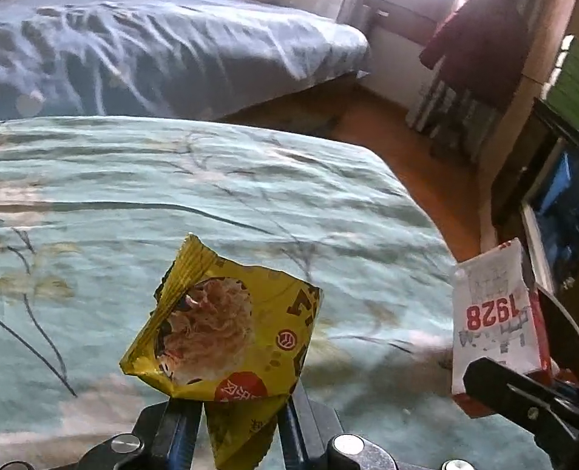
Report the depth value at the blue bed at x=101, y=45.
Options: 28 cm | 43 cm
43 cm
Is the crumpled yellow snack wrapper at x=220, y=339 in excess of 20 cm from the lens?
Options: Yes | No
No
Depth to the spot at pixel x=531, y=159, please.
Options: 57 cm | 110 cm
110 cm
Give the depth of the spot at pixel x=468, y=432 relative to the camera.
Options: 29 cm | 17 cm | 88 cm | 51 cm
17 cm
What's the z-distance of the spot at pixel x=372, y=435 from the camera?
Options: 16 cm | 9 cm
16 cm
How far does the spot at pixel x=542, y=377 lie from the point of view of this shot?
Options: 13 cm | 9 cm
13 cm
